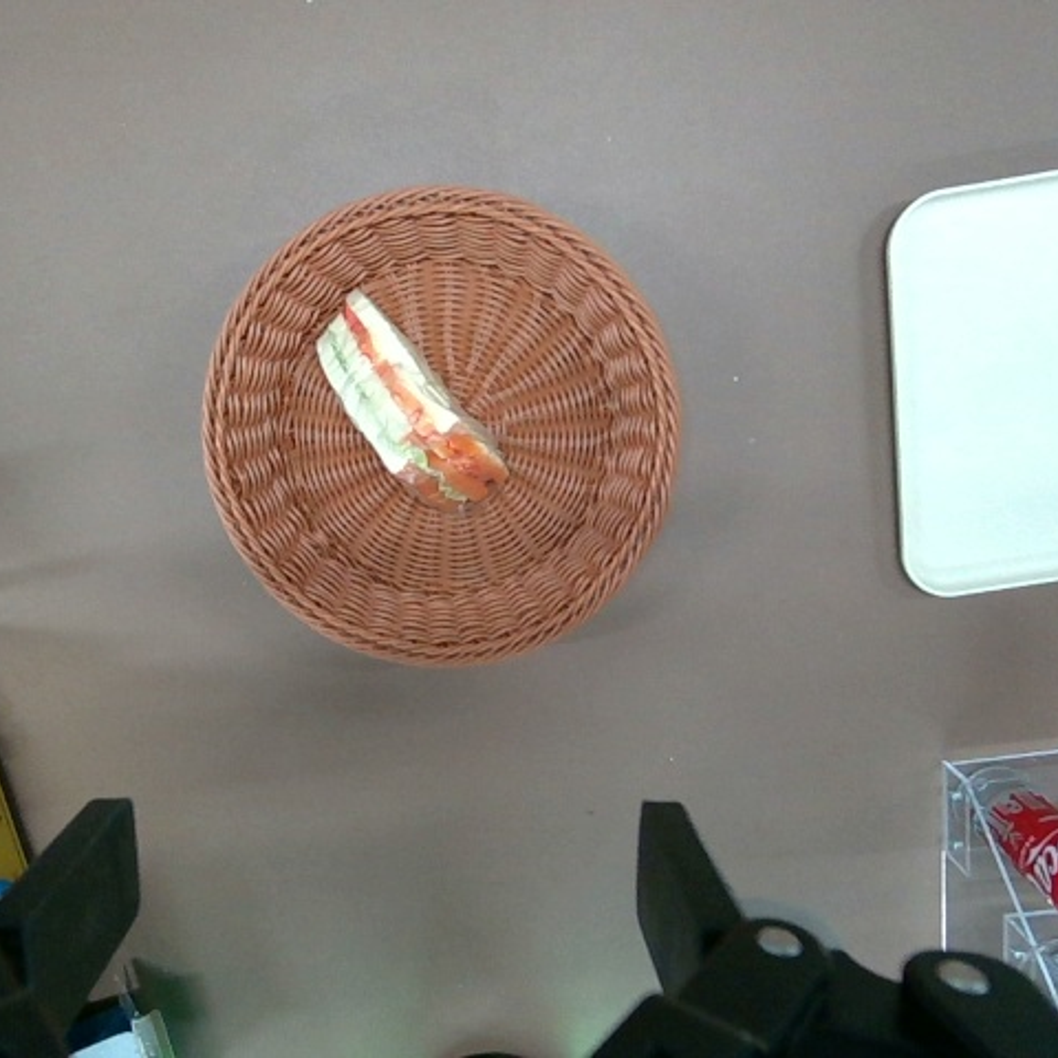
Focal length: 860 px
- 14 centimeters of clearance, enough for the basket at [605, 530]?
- no
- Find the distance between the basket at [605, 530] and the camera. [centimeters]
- 55.4 centimeters
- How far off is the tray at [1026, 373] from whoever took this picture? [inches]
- 21.8 inches
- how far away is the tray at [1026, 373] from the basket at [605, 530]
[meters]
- 0.294 meters
